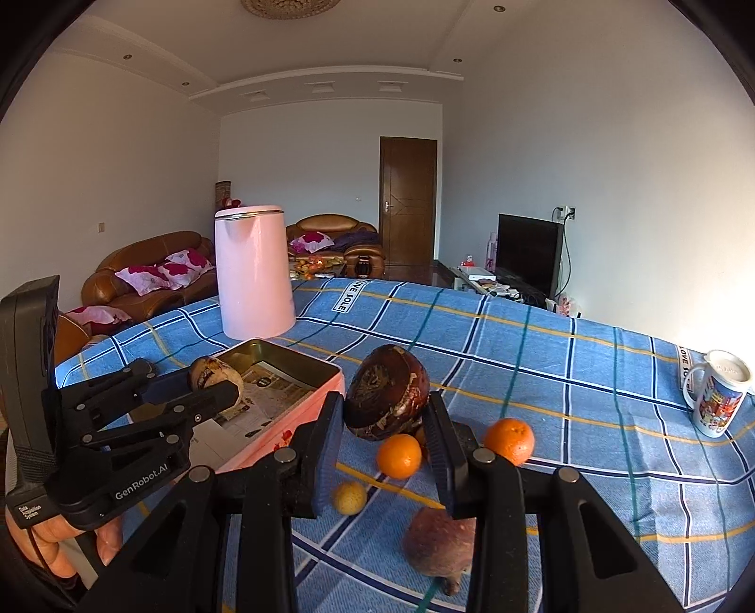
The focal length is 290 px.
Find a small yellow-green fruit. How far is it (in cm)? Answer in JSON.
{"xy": [349, 496], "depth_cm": 17.9}
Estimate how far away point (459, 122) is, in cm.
296.4
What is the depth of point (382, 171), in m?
3.95
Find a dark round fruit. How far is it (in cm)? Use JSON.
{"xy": [386, 396], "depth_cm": 10.7}
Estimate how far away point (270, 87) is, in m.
2.74
